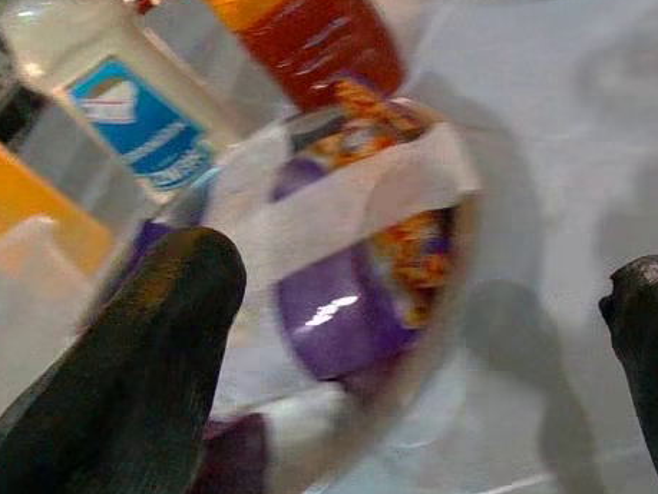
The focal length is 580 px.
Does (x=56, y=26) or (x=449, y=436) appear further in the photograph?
(x=56, y=26)

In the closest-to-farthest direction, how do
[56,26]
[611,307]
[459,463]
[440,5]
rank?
1. [611,307]
2. [459,463]
3. [56,26]
4. [440,5]

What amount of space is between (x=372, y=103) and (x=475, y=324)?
0.076 meters

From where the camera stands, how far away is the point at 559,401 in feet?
0.409

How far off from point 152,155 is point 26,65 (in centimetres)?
5.7

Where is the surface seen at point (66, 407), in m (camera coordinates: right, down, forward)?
(-0.027, 0.016, 0.060)

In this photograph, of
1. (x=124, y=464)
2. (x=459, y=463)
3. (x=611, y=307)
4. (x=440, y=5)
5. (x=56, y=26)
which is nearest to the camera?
(x=124, y=464)

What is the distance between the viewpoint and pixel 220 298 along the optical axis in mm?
89

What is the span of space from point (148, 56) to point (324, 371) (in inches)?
6.67

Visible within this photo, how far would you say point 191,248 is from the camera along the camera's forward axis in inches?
3.48

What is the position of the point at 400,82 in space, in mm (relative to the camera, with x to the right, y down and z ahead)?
(30, -70, 241)

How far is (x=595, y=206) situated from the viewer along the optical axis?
150 millimetres

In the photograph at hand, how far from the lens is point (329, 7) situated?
0.705ft

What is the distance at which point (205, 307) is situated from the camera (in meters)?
0.084

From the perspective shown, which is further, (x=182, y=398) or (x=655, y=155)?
(x=655, y=155)

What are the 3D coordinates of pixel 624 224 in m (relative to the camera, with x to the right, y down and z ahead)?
(0.076, -0.006, 0.142)

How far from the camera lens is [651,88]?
0.539 feet

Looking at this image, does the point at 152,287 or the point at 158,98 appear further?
the point at 158,98

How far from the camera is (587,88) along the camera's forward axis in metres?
0.181

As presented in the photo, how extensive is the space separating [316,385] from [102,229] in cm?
21.8

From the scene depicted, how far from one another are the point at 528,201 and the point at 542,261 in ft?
0.077

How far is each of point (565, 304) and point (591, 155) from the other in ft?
0.168

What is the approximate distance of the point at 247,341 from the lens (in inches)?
5.76
